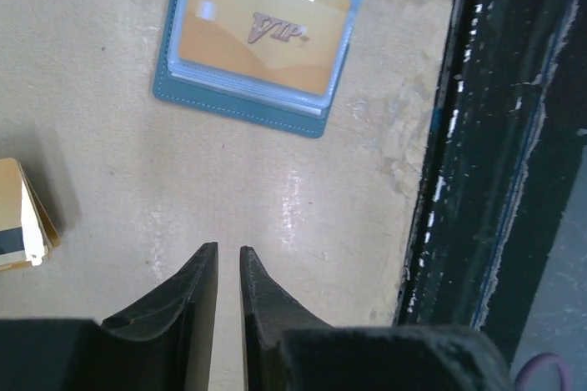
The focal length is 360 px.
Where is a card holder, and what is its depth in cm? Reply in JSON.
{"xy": [238, 107], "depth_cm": 20.6}
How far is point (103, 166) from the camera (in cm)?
20.7
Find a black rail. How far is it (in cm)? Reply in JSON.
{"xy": [505, 157], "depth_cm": 25.1}
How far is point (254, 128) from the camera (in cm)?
21.8
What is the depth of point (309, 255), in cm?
25.0
